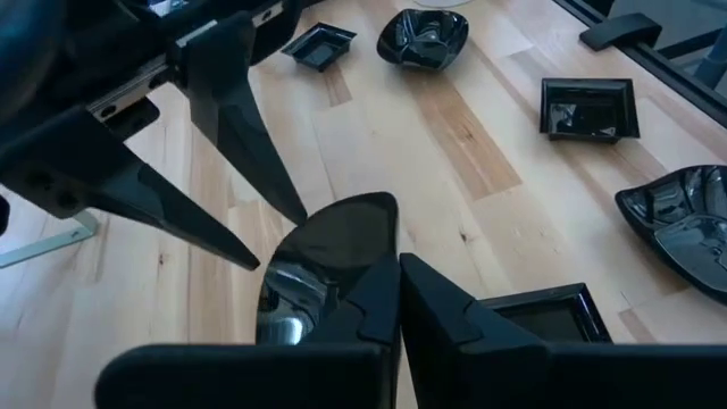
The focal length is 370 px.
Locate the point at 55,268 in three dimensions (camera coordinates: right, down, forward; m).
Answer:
(-0.263, 0.051, 0.309)

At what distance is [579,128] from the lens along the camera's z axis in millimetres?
264

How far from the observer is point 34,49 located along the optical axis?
10.9 centimetres

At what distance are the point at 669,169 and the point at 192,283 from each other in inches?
13.43

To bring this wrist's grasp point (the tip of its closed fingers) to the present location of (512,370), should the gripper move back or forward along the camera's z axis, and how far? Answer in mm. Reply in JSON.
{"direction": "back", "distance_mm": 68}

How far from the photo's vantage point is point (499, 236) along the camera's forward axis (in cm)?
24.1

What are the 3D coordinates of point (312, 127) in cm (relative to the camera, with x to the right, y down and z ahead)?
(-4.9, -7.5, 34.1)

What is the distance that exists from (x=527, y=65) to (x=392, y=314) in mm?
332

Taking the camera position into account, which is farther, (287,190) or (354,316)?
(287,190)

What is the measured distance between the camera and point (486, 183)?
26.7 centimetres

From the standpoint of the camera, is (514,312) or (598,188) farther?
(598,188)

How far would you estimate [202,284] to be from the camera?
0.882 ft

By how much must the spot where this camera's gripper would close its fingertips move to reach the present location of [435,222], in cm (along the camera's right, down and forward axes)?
(3.9, -1.0, 14.8)

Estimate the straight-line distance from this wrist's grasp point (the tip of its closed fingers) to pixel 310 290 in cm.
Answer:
3.6

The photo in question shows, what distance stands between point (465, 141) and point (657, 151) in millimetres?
130

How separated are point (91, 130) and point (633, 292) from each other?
0.262m

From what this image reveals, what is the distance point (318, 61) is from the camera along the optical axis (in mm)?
389

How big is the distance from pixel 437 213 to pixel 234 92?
0.165 meters

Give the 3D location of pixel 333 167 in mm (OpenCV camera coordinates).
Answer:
(-27, -34, 308)

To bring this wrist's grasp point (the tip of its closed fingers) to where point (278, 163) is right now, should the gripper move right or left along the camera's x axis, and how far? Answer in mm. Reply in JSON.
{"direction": "left", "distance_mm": 45}

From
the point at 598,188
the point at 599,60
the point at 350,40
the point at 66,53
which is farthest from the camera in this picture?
the point at 350,40

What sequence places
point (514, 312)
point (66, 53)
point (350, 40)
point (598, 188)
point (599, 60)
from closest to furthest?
point (66, 53), point (514, 312), point (598, 188), point (599, 60), point (350, 40)

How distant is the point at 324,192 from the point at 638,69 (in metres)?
0.277

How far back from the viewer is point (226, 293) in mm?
260

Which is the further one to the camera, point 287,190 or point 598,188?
point 598,188

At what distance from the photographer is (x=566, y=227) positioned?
0.772 feet

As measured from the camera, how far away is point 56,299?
0.290m
